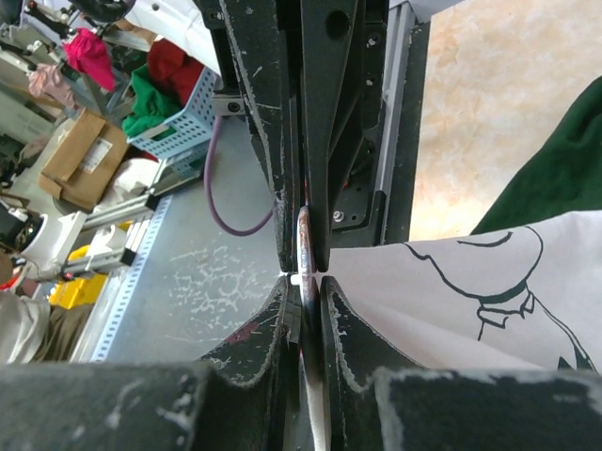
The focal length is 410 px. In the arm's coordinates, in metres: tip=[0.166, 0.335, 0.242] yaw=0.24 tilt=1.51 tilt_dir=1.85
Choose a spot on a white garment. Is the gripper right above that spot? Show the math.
White garment: at (581, 310)
Spot straight below the gripper: (482, 405)
Error right in the picture ~ 0.086 m
Error up in the picture ~ 0.048 m
Picture right, in the arm's axes = (cos(yaw), sin(yaw)) = (cos(0.24), sin(0.24)) = (0.971, 0.238)
Picture up, in the arm's axes = (-sin(yaw), cos(yaw)) = (-0.238, 0.971)
Move = error right * picture right + error up * picture up = 0.086 * (0.971, 0.238) + 0.048 * (-0.238, 0.971) = (0.072, 0.067) m
Target = tip + move = (0.166, 0.335) + (0.072, 0.067) = (0.238, 0.402) m
Distance to move = sqrt(0.072**2 + 0.067**2) = 0.098 m
Lined up (within 0.02 m)? 0.098 >= 0.02, so no
